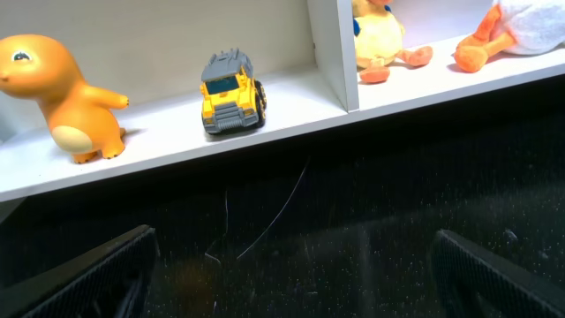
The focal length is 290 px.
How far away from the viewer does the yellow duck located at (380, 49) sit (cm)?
34cm.
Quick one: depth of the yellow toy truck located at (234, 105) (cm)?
28cm.
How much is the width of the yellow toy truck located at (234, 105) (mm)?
66mm.
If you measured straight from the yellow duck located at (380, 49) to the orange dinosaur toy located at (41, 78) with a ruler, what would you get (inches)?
14in.
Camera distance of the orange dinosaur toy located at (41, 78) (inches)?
10in.
